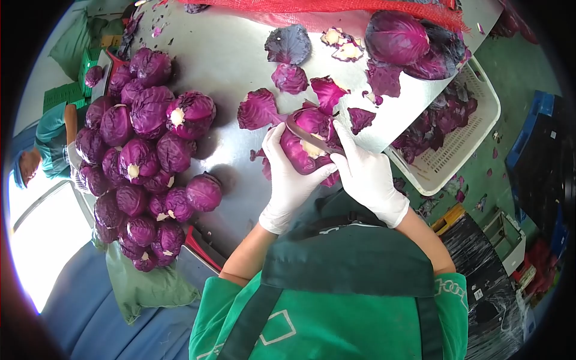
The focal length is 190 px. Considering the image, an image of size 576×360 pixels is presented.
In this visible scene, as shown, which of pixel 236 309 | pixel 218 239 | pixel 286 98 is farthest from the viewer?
pixel 218 239

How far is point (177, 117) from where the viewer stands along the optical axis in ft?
0.973

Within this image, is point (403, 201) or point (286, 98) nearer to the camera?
point (403, 201)

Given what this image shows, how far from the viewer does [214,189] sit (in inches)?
16.51

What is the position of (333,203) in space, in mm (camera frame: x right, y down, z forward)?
(86, 46, 384)

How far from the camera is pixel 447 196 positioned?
0.948 metres

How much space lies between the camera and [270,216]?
0.300 metres

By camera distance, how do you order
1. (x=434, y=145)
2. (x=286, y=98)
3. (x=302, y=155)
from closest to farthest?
(x=302, y=155)
(x=286, y=98)
(x=434, y=145)

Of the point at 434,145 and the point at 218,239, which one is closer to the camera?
the point at 218,239

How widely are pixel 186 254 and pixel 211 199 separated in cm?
24.5

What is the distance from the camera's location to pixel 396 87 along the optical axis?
0.285 metres

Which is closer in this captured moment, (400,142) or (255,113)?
(255,113)

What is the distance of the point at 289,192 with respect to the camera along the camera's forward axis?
0.287 m

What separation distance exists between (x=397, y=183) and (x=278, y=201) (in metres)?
1.105

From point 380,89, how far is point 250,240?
1.244ft

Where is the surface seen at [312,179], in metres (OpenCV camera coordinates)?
(0.030, -0.004, 0.284)

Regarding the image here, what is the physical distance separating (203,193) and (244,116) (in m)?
0.202

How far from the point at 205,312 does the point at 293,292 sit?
140 mm

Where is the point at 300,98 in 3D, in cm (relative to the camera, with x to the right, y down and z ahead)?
(1.6, -16.9, 34.8)

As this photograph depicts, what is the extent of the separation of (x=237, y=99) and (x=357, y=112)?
26.3cm

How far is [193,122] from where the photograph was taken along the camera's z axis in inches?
12.50

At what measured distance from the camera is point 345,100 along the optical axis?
33.3cm

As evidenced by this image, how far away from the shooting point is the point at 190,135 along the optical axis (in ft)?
1.101
